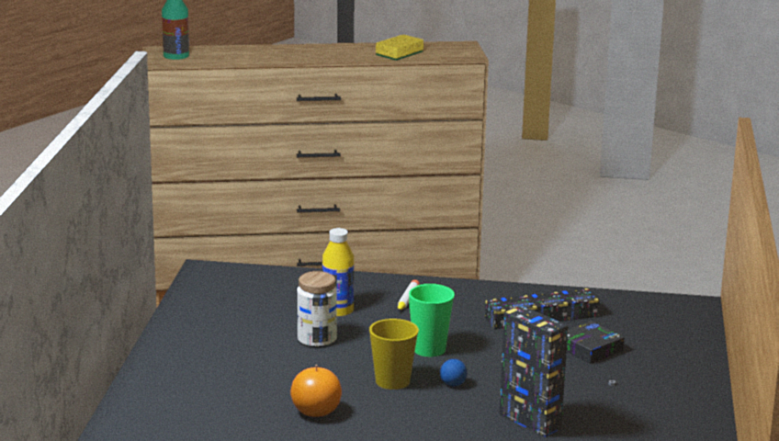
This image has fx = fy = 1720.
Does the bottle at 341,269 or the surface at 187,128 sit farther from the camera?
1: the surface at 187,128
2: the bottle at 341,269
1
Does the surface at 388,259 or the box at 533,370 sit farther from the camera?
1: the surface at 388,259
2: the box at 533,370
1
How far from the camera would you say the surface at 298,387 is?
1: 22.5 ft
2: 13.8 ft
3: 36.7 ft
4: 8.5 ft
4
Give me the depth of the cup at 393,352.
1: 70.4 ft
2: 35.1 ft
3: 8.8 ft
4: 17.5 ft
3
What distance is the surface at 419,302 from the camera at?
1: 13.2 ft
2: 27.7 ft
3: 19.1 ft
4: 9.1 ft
4
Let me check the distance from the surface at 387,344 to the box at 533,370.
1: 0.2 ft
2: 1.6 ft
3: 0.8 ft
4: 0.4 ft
3
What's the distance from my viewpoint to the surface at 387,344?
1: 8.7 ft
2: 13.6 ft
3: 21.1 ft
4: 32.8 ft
1
